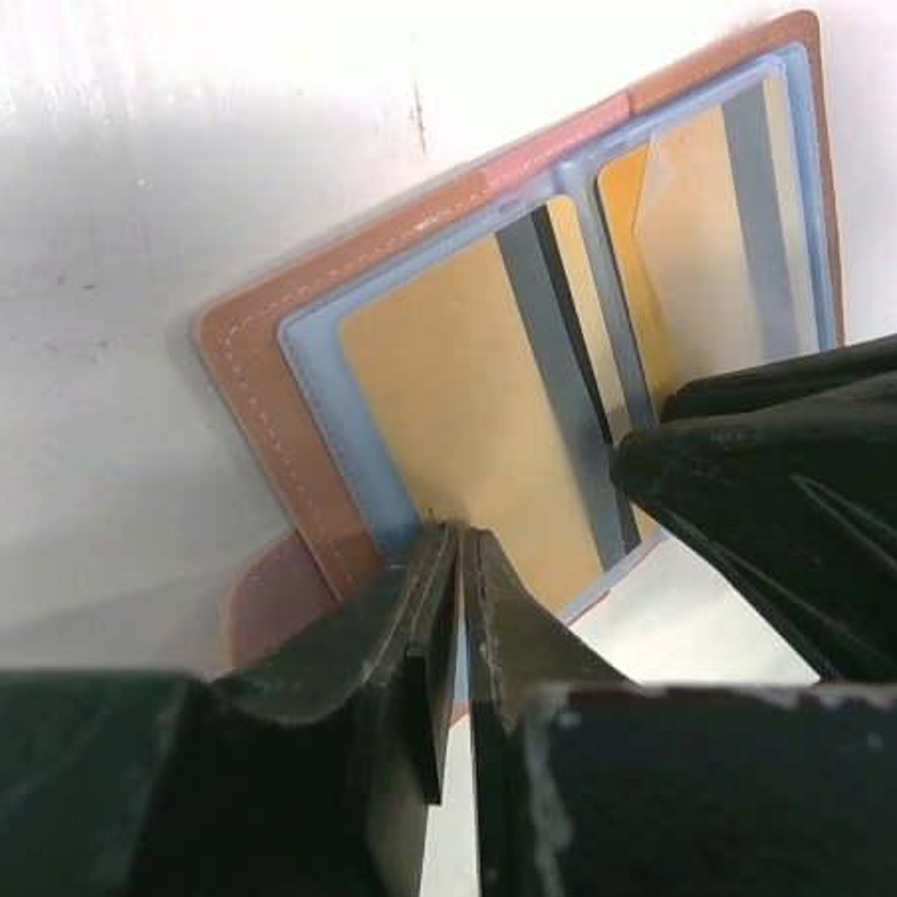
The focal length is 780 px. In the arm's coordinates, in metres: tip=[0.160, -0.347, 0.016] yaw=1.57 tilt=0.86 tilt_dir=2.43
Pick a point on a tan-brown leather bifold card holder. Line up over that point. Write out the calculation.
Tan-brown leather bifold card holder: at (455, 364)
Where the gripper would land: (431, 523)
Offset right in the image ≈ 0.001 m
Offset up in the image ≈ 0.033 m
Image right, in the arm's axes = (cos(yaw), sin(yaw)) = (cos(1.57), sin(1.57)) = (0.001, 1.000)
Image up, in the arm's axes = (-sin(yaw), cos(yaw)) = (-1.000, 0.001)
Move = offset right × image right + offset up × image up = 0.001 × (0.001, 1.000) + 0.033 × (-1.000, 0.001) = (-0.033, 0.001) m
Target = tip + move = (0.160, -0.347) + (-0.033, 0.001) = (0.127, -0.346) m
Distance to move = √((-0.033)² + 0.001²) = 0.033 m
Lined up before moving (within 0.02 m)? 0.033 ≥ 0.02, so no
